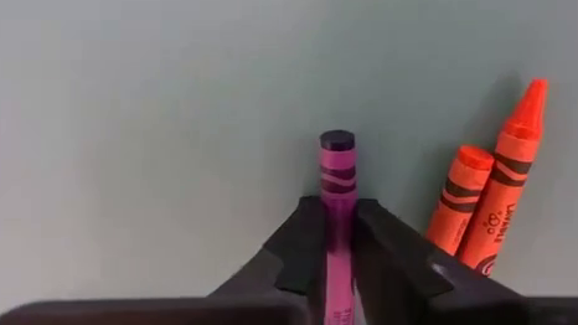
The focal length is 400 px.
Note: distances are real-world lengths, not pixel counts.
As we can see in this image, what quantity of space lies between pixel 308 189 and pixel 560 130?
62mm

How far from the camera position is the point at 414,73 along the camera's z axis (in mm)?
90

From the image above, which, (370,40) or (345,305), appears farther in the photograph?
(345,305)

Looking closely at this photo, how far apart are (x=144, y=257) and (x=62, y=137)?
0.040 m

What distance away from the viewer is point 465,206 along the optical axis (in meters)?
0.095

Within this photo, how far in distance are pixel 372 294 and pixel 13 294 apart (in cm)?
11.4

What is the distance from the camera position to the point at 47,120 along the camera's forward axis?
0.340 ft

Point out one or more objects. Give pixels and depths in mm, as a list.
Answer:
- purple-pink crayon [336, 174]: 95 mm

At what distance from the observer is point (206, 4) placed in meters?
0.088

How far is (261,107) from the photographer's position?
0.318 ft

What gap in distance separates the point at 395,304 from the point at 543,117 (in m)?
0.058

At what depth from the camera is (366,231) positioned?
0.283ft

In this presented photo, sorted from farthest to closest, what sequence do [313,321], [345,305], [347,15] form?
1. [345,305]
2. [347,15]
3. [313,321]

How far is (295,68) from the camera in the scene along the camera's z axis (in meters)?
0.092

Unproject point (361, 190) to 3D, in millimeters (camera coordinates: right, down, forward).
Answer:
(19, 7, 103)

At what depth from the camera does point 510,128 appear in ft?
0.295

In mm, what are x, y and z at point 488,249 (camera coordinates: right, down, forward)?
(49, 22, 98)

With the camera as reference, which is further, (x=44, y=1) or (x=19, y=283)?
(x=19, y=283)
